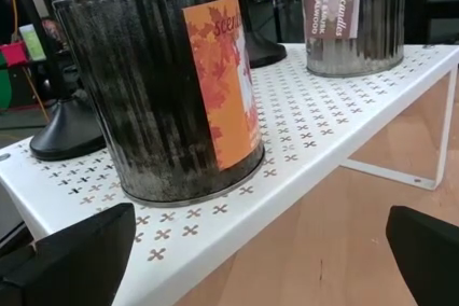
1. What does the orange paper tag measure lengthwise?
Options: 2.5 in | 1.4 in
2.5 in
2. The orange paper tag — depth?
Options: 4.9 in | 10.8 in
4.9 in
